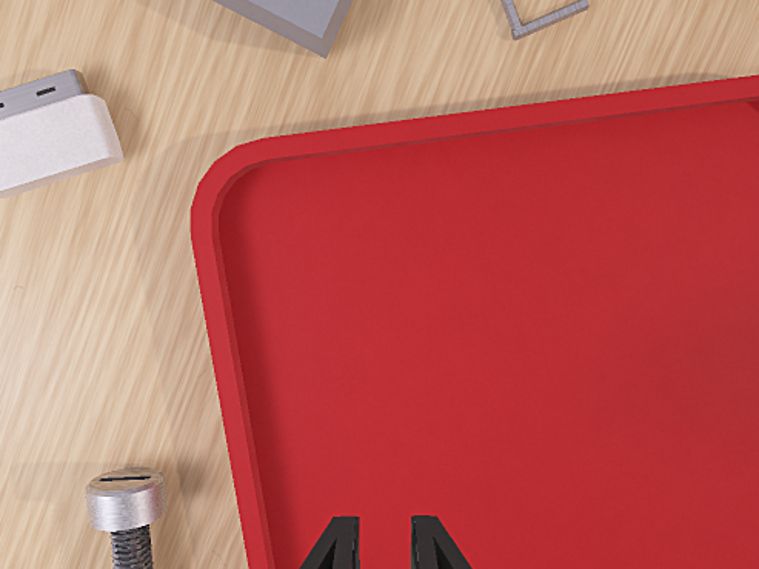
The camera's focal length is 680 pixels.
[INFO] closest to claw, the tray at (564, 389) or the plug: The tray
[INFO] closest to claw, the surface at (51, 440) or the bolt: The bolt
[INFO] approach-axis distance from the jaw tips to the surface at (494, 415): 3 inches
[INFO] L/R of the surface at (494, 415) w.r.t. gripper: Right
